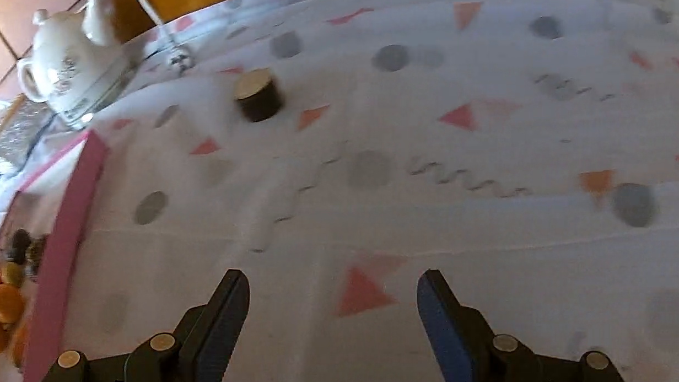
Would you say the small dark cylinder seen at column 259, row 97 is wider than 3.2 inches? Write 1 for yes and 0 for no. 0
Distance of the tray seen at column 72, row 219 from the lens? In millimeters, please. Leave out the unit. 225
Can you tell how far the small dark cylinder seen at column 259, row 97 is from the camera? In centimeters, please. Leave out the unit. 23.7
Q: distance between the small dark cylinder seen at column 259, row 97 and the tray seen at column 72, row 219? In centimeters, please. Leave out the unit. 19.2
